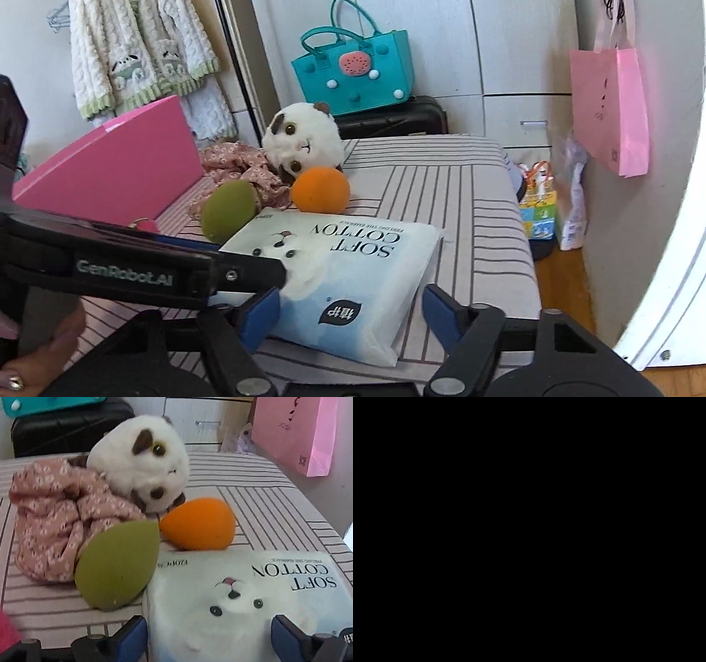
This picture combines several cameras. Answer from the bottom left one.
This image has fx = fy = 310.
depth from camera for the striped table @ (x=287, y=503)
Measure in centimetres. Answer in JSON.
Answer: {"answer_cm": 30.0}
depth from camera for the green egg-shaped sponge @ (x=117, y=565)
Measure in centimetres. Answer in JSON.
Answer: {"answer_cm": 15.9}
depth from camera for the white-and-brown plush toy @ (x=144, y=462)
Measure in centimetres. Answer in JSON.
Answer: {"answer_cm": 19.8}
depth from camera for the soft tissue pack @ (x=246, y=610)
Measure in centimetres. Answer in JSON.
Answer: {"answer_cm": 16.6}
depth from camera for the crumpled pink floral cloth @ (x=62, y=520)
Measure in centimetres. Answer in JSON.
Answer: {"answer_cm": 17.6}
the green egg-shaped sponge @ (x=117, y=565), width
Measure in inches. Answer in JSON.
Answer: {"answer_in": 1.7}
